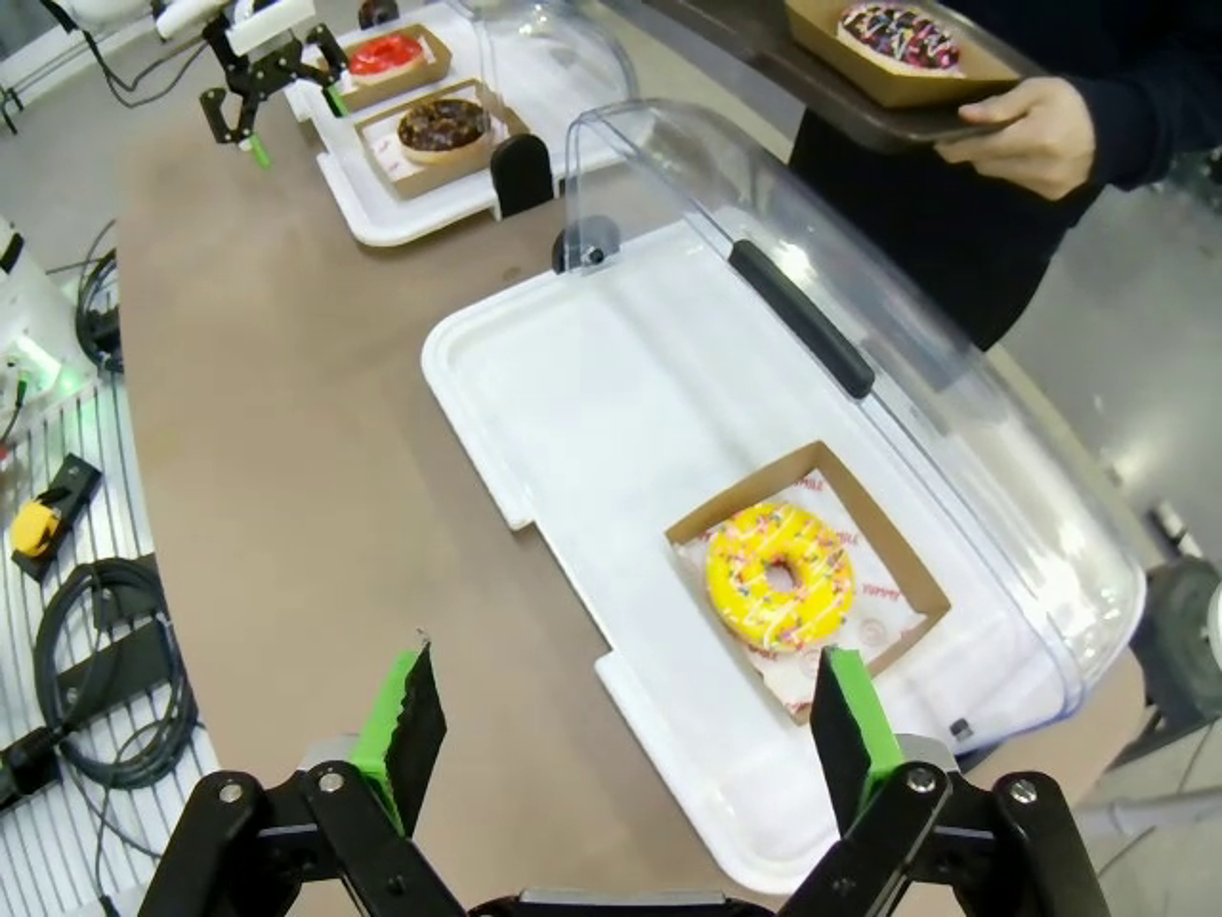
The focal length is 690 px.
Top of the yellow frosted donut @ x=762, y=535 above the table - 4 cm.
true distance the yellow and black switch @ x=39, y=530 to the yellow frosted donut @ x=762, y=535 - 72 cm.
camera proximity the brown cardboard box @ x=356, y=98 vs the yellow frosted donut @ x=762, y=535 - The yellow frosted donut.
